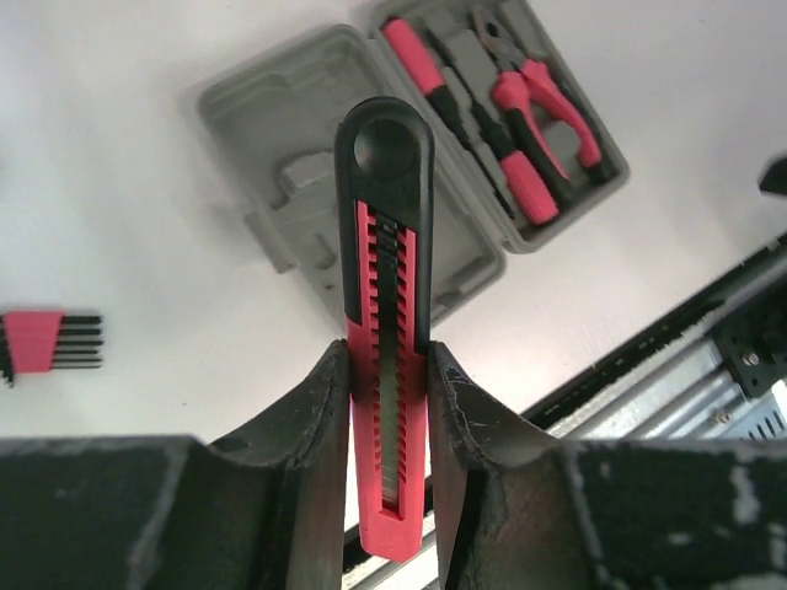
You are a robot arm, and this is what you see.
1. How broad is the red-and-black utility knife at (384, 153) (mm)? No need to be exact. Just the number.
22
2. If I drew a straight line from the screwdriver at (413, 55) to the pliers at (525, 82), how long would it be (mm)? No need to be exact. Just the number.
88
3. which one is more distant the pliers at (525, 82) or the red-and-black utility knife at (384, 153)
pliers
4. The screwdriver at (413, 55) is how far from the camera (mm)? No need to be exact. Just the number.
325
